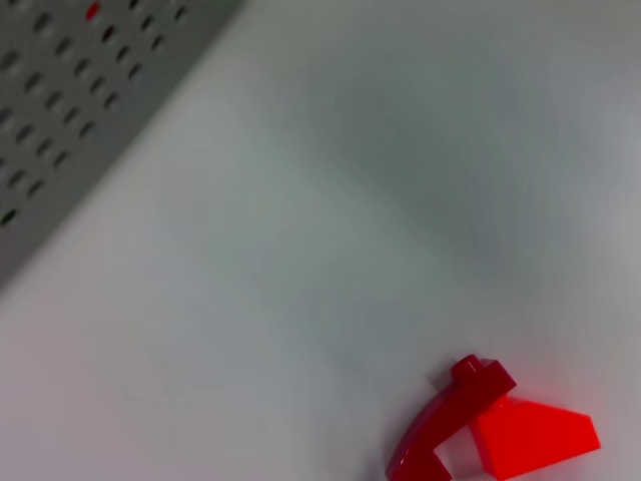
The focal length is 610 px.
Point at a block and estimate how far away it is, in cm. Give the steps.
Pixel: (500, 432)
Endpoints: (476, 447), (579, 413)
Apparent span = sqrt((579 - 476)^2 + (447 - 413)^2) = 108 px
Real span ≈ 3.3 cm
Depth = focal length * real span / apparent span = 610 * 3.3 / 108 = 18.6 cm
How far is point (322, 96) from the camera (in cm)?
20.3
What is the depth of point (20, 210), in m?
0.166
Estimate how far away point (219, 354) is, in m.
0.191
